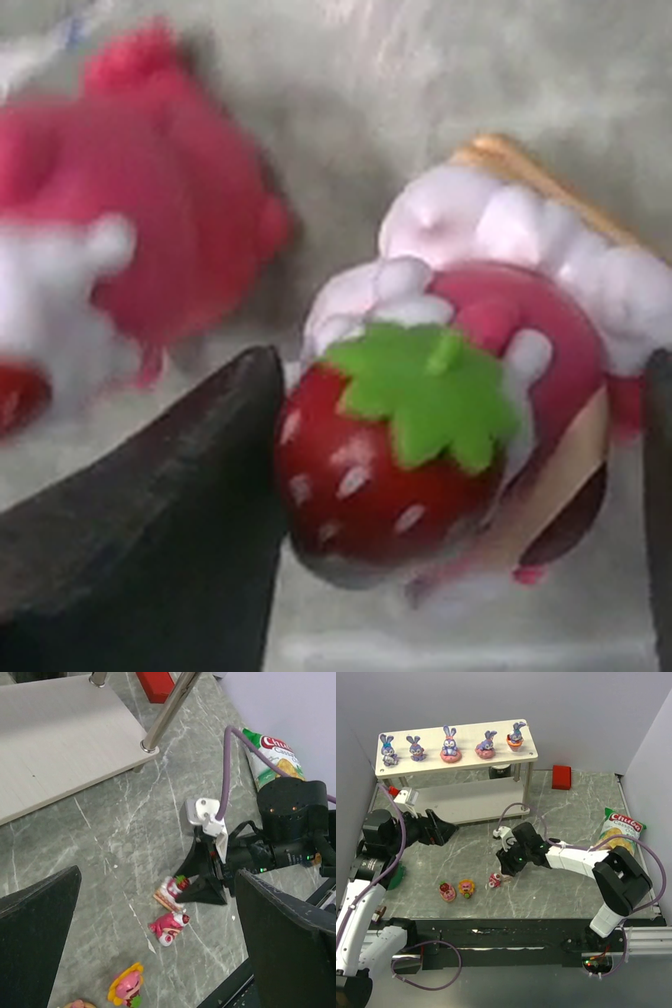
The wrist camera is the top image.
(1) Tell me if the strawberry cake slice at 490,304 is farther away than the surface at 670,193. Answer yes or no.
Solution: No.
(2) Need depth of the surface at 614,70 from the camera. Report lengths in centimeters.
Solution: 16.7
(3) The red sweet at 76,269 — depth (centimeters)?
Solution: 14.1
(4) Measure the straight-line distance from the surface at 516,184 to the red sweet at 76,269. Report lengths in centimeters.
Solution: 5.1
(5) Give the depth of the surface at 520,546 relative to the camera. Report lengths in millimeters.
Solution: 141
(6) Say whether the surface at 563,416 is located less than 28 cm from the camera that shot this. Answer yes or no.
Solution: Yes.
